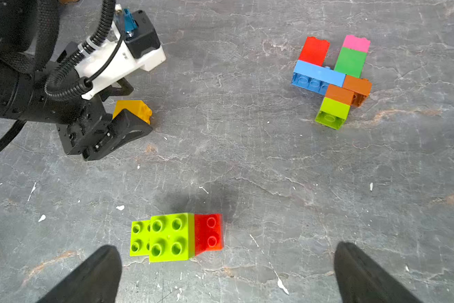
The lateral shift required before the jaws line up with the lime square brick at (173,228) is 5 centimeters to the left.
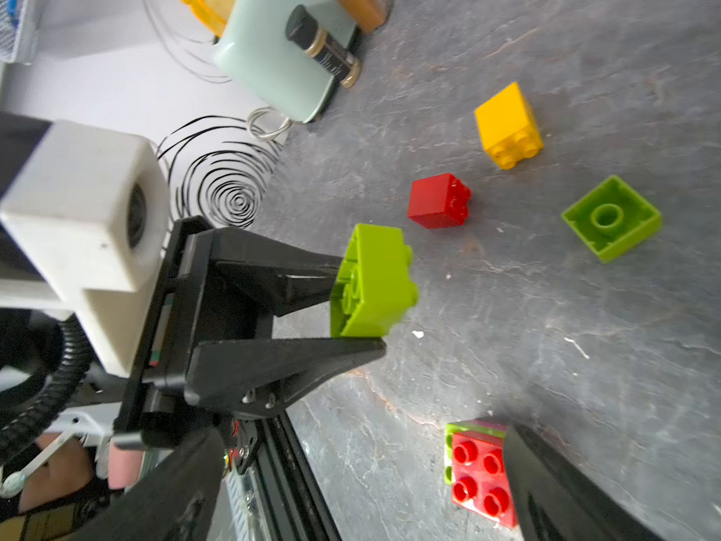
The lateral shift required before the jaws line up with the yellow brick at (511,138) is 10 centimeters to the right.
